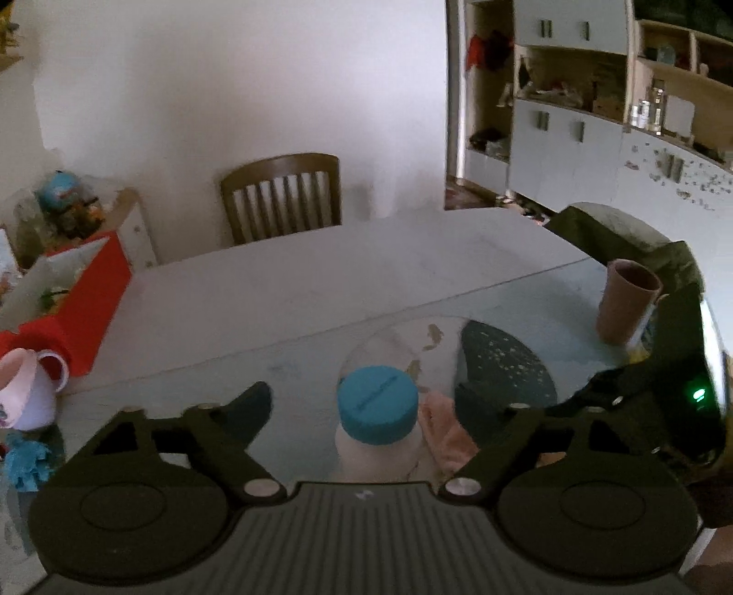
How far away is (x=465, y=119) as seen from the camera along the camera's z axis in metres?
2.65

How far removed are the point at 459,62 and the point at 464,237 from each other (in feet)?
8.52

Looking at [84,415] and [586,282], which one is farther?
[586,282]

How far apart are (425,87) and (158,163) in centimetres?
104.9

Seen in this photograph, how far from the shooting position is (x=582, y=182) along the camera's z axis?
72.06 inches

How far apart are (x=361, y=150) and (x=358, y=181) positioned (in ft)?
0.43

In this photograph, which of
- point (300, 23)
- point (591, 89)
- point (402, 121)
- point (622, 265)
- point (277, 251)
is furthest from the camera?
point (591, 89)

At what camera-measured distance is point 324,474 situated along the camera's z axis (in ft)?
0.90

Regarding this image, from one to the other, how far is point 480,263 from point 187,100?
3.432 feet

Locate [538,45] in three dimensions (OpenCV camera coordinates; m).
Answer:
(1.204, -1.810, 1.634)

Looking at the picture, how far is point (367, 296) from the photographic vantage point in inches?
19.12

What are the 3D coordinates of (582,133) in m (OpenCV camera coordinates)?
(1.400, -1.111, 1.680)

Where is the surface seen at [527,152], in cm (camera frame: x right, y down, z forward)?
(123.2, -115.6, 219.7)

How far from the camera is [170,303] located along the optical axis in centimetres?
48.7

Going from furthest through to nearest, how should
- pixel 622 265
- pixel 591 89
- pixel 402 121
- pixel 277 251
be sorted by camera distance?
pixel 591 89
pixel 402 121
pixel 277 251
pixel 622 265

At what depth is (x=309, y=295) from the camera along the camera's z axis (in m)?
0.49

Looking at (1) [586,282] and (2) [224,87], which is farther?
(2) [224,87]

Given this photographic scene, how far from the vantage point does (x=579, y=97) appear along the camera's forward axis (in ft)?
5.58

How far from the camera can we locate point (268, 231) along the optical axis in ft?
4.09

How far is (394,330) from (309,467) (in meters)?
0.20

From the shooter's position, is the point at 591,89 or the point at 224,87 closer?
the point at 224,87

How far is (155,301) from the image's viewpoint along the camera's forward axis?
19.48 inches

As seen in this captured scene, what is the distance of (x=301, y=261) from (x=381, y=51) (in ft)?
3.25
